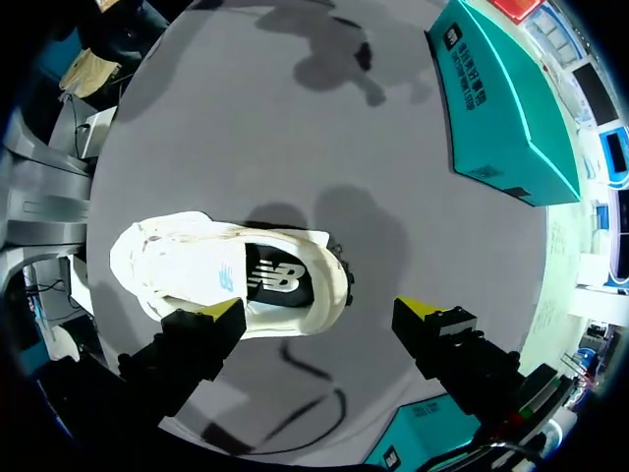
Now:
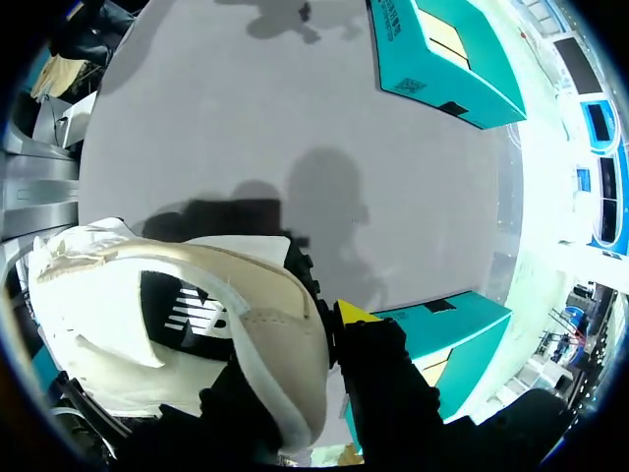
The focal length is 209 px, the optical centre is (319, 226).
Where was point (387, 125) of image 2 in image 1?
[457, 218]
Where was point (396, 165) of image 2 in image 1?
[459, 266]
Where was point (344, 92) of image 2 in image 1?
[416, 176]
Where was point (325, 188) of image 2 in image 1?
[385, 298]
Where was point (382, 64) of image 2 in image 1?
[457, 138]
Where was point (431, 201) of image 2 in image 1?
[484, 298]
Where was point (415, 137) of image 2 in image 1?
[480, 230]
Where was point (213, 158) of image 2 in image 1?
hidden
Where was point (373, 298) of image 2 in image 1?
[410, 393]
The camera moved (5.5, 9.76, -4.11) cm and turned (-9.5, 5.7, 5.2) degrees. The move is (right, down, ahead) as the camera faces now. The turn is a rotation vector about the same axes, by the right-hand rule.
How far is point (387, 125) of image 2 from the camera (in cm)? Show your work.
Same point in image 1: (457, 218)
Lens distortion: too large to triangulate
Depth: about 30.6 cm
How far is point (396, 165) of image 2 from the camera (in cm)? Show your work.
Same point in image 1: (459, 266)
Lens distortion: too large to triangulate
Depth: about 31.7 cm
